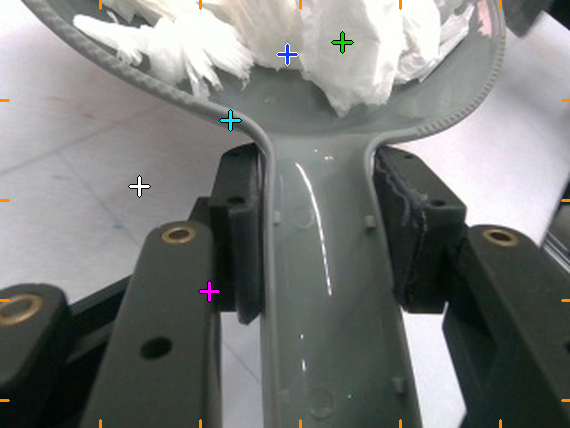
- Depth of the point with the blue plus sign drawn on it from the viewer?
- 12.7 cm
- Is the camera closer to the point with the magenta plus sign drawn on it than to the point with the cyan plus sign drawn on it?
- yes
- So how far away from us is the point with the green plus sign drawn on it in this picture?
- 11.9 cm
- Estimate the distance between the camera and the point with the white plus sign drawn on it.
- 16.5 cm
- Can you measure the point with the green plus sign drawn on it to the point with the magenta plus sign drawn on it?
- 9.3 cm
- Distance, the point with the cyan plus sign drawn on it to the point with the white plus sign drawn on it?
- 8.2 cm
